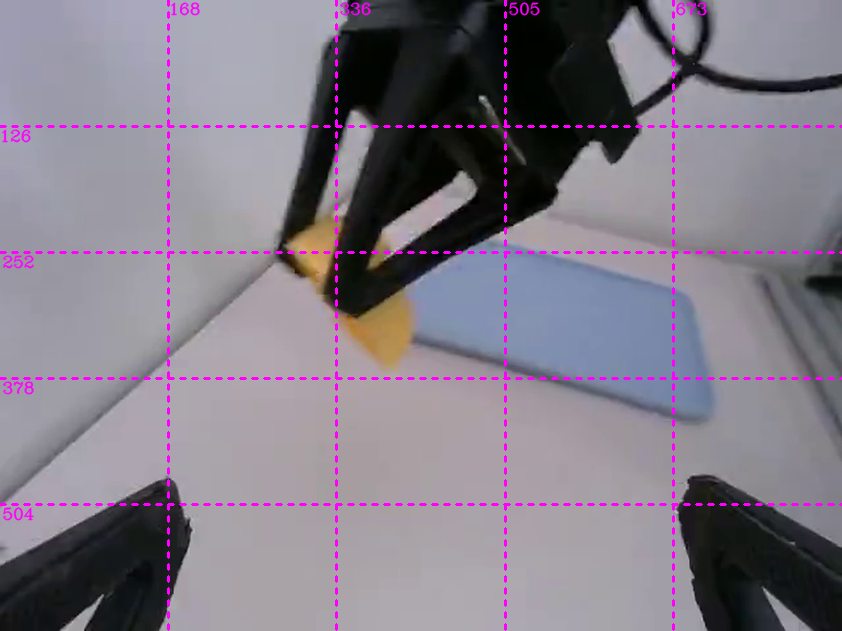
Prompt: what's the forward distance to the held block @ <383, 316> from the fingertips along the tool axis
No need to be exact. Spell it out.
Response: Nine centimetres

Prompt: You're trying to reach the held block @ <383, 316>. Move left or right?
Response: Left

